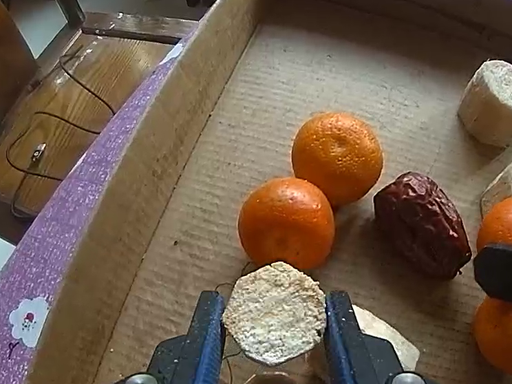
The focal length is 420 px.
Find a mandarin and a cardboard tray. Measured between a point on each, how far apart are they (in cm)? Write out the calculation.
Mandarin: at (285, 221), depth ≈ 13.8 cm
Cardboard tray: at (316, 28), depth ≈ 22.2 cm
Gap across the image ≈ 10.3 cm
Depth gap = 22.2 - 13.8 = 8.4 cm
Straight-line distance = √(gap across the image² + depth gap²) = √(10.3² + 8.4²) = 13.3 cm
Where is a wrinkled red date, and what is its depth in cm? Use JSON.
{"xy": [419, 221], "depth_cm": 14.7}
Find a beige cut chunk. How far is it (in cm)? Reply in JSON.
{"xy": [499, 96], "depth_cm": 16.7}
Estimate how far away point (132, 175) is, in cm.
14.9
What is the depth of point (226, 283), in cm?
15.9
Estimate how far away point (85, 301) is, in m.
0.133
